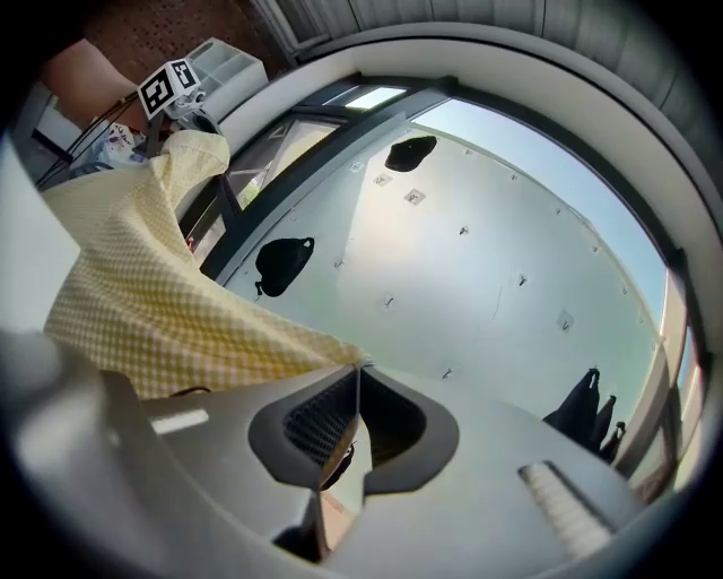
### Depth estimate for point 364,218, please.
Approximately 533 millimetres.

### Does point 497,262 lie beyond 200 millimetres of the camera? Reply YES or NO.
YES.

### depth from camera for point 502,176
Approximately 432 millimetres.

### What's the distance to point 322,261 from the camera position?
Approximately 532 millimetres.

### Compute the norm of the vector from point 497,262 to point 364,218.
Approximately 412 millimetres.

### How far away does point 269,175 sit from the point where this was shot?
Approximately 1107 millimetres.

